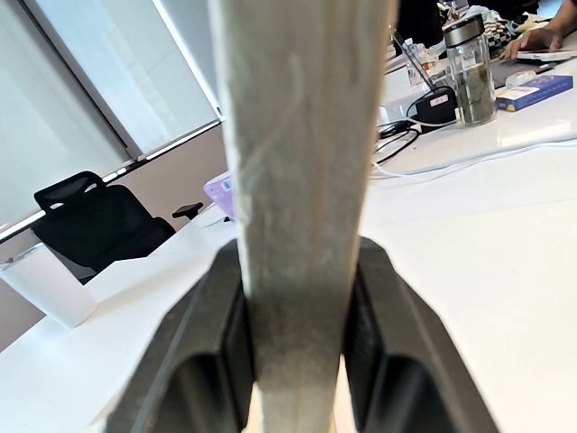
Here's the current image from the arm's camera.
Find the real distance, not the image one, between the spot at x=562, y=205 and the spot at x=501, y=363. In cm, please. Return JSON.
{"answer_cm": 19.8}

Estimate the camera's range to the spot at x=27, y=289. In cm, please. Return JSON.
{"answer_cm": 50.4}

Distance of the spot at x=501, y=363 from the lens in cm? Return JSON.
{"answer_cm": 18.7}

